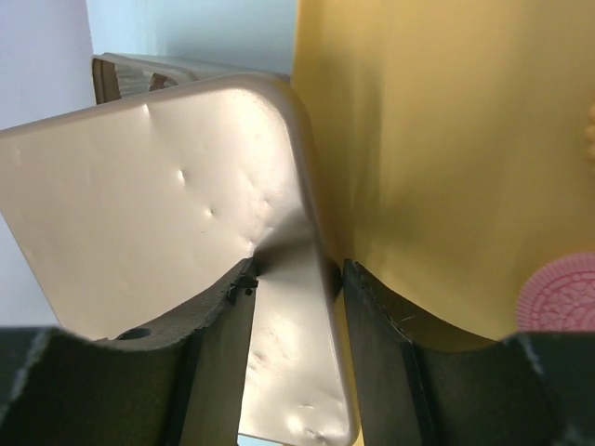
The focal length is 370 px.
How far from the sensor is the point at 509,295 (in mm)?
113

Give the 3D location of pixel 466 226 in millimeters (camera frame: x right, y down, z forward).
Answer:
(55, 0, 120)

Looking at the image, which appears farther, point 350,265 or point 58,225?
point 58,225

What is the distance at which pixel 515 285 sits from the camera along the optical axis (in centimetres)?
11.1

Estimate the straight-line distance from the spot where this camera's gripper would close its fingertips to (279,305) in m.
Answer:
0.02

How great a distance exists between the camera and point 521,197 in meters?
0.10

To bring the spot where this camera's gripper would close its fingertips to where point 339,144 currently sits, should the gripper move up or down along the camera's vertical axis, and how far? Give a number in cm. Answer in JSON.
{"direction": "up", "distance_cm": 5.2}

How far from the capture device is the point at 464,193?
11.8 cm

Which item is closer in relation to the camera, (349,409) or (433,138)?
(433,138)

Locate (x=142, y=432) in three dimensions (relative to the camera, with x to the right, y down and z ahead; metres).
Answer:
(-0.023, 0.031, 0.053)

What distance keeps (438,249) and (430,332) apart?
0.06 meters

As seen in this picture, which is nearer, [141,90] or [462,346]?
[462,346]

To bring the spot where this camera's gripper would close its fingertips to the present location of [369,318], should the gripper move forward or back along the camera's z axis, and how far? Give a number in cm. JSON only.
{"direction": "back", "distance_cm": 5.8}

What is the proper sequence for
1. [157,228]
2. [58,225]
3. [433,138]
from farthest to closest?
1. [58,225]
2. [157,228]
3. [433,138]

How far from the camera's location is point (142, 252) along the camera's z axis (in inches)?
6.66

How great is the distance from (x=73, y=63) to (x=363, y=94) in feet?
1.79

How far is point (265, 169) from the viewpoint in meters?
0.13

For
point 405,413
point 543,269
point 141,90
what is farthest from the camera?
point 141,90

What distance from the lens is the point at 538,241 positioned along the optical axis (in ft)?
0.34

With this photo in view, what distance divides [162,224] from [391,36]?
118mm

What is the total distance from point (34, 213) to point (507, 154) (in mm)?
212

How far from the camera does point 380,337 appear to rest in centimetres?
8.0

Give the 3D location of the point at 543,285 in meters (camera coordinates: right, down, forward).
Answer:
(0.068, 0.017, 0.100)

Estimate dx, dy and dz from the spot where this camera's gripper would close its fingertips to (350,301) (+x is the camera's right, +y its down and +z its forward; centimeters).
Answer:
(1.8, 1.0, -2.3)

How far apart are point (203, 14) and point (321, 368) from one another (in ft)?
0.74

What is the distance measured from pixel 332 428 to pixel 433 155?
13.2 centimetres

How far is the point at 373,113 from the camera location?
0.462ft
